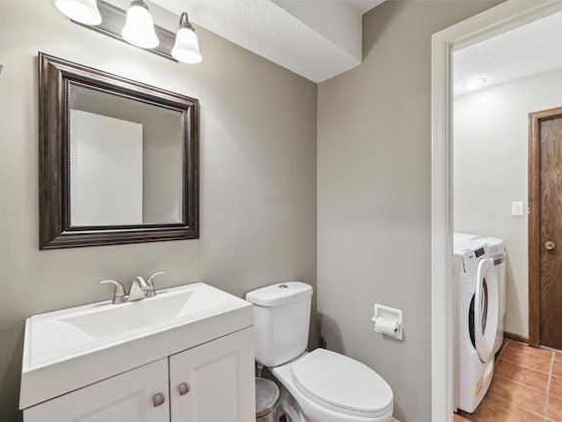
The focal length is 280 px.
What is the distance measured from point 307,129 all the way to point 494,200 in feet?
6.58

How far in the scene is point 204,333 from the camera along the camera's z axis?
98 cm

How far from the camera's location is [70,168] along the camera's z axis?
110 centimetres

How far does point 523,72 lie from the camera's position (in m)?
2.31

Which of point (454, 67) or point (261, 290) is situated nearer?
point (261, 290)

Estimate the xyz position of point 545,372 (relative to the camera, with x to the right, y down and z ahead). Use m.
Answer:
(2.01, 1.22, 2.04)

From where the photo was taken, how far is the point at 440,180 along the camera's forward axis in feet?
4.46

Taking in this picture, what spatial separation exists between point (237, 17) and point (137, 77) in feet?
1.83

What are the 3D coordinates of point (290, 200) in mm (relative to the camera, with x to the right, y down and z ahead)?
(68, -73, 1845)

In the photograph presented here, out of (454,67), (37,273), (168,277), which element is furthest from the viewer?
(454,67)

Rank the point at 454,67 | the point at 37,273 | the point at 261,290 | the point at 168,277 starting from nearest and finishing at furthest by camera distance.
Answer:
the point at 37,273 < the point at 168,277 < the point at 261,290 < the point at 454,67

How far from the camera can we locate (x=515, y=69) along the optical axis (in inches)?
89.0

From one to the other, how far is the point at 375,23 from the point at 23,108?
70.2 inches

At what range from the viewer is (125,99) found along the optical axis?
1.24m

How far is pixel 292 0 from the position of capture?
1325 mm

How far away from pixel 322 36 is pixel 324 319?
1770 millimetres

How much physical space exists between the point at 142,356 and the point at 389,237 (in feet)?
4.34

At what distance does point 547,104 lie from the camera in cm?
228

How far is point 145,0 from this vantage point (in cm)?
129

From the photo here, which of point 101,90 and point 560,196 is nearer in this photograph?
point 101,90

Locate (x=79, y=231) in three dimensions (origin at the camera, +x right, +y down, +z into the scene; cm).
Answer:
(-79, 8, 111)

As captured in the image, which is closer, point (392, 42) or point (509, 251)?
point (392, 42)

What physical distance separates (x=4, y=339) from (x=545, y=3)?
2372 millimetres
